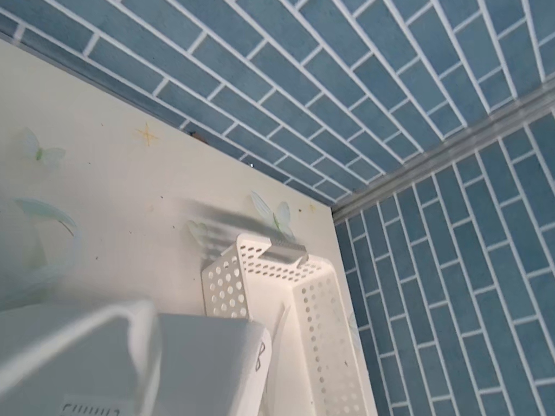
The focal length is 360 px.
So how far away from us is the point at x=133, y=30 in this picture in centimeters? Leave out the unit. 45.3
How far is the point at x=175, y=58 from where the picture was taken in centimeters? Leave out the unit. 49.6
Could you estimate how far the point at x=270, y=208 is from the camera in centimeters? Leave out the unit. 66.4
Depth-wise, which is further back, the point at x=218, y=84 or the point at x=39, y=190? point at x=218, y=84
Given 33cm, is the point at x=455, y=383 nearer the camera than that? no
